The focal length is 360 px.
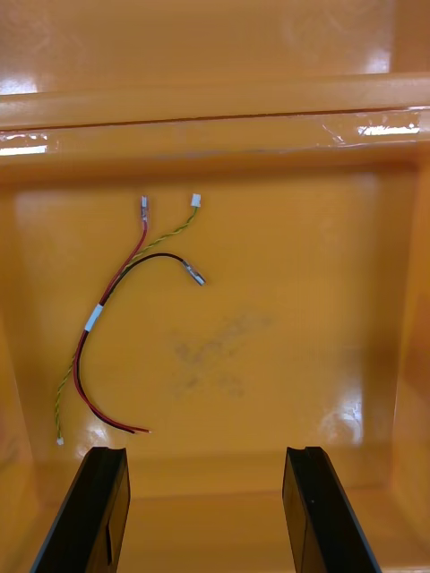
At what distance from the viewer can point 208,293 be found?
0.841ft

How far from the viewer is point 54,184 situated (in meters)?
0.236

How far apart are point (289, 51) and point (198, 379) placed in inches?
9.15

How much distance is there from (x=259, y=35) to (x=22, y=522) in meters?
0.393

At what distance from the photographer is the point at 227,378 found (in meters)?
0.274

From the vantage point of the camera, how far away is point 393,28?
21.6cm

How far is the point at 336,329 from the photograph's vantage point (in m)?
0.266

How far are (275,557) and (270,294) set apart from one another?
192 millimetres

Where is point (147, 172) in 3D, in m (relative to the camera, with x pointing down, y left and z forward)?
(-0.073, 0.038, 0.225)

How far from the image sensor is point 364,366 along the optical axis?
0.274m

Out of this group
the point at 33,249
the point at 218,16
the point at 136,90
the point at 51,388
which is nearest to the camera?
the point at 136,90

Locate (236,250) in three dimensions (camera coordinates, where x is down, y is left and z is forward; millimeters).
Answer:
(-25, -20, 249)

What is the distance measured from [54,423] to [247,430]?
156 mm

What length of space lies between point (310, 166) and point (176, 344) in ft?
0.515

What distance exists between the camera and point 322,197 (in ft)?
0.789

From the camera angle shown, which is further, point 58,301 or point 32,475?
point 32,475

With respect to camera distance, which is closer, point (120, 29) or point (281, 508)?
point (120, 29)

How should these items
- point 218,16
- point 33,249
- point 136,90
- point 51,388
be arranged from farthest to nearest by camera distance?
point 51,388, point 33,249, point 218,16, point 136,90

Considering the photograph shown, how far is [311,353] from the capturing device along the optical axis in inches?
10.64

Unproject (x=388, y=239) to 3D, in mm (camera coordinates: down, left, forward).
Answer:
(-33, -128, 249)

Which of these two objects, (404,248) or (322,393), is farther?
(322,393)

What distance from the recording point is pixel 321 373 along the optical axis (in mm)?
275

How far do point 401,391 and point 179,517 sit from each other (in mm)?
207
